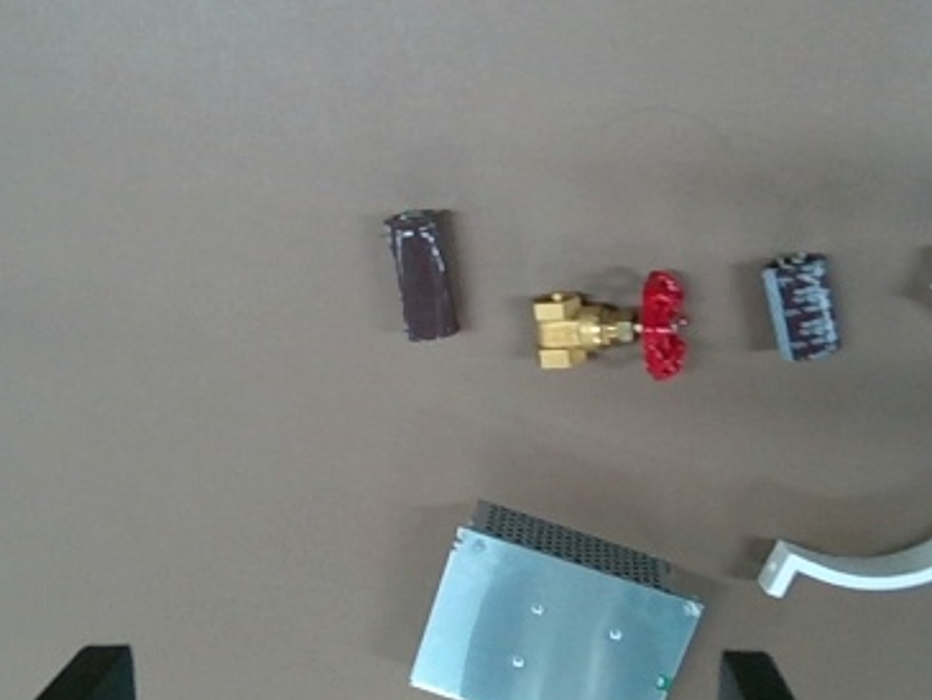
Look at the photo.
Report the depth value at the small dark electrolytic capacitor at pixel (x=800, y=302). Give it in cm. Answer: Roughly 46.7 centimeters.
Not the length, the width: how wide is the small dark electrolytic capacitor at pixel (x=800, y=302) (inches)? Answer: 1.2 inches, roughly.
